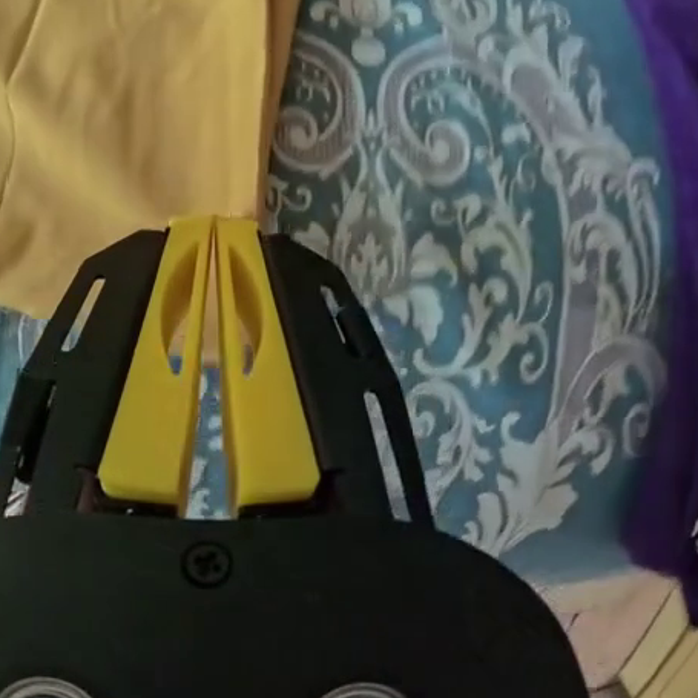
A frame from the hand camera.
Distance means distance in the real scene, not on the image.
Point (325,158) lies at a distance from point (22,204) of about twenty centimetres.
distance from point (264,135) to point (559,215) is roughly eighteen centimetres
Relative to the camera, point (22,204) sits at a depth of twenty-one centimetres.
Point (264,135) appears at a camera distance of twenty-one centimetres.
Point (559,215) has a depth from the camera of twenty-four centimetres.
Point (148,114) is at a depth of twenty-one centimetres.
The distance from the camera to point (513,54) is twenty-three centimetres.
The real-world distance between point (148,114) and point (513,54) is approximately twenty-three centimetres.
